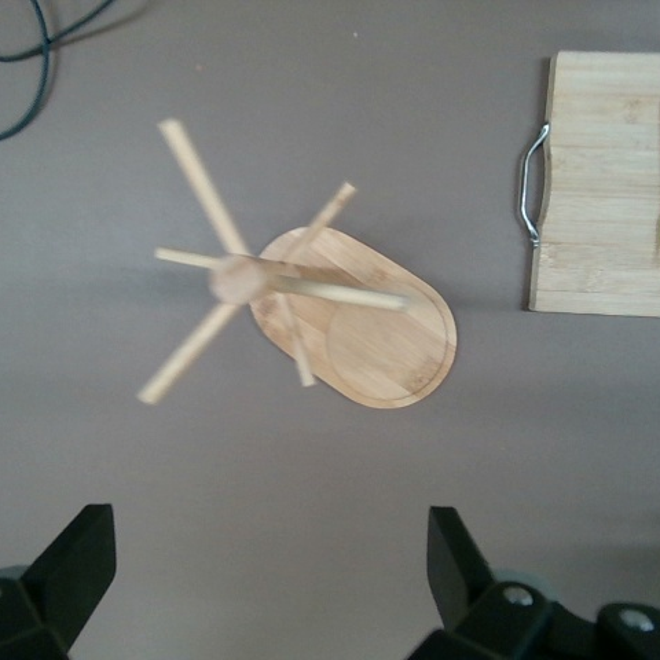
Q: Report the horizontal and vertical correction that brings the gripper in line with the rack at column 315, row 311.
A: Right 21 millimeters, up 54 millimeters
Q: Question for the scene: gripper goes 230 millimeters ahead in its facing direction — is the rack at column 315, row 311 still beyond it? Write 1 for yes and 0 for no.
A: 1
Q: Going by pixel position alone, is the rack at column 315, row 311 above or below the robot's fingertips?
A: Above
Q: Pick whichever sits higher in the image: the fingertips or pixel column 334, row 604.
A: The fingertips
